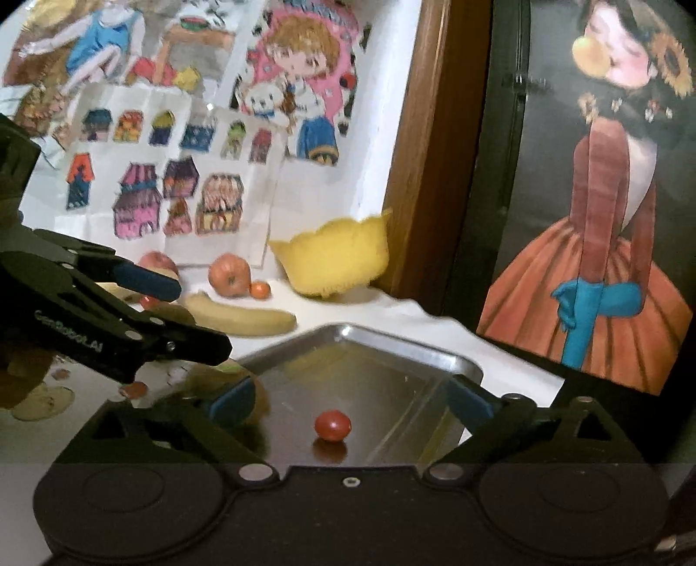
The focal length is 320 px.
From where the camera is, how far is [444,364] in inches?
14.16

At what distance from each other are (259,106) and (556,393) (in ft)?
2.060

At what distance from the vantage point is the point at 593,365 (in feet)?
2.126

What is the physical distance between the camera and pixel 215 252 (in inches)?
20.03

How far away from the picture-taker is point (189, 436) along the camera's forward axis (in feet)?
0.217

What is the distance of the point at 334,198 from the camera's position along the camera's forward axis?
653mm

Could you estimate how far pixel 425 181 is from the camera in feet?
1.998

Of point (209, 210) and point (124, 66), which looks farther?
point (209, 210)

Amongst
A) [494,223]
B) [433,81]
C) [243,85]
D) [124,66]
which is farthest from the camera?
[494,223]

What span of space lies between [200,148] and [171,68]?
147 millimetres

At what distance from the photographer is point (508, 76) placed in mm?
621

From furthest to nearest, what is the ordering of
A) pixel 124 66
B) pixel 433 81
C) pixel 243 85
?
pixel 433 81 → pixel 243 85 → pixel 124 66

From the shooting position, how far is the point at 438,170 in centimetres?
63.1

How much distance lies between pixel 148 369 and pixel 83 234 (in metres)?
0.263

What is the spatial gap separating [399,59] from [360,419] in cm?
72.3

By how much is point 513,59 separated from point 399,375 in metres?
0.849

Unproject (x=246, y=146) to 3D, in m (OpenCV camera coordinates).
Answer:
(-0.174, -0.255, 0.478)

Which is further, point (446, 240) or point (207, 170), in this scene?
point (446, 240)

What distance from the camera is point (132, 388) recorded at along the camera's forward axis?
0.221 m

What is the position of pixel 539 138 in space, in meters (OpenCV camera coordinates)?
(0.460, -0.398, 0.625)

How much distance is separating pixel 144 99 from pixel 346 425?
0.486m

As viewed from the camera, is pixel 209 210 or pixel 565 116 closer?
pixel 209 210

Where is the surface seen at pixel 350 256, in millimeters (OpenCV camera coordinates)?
(-1, -64, 472)
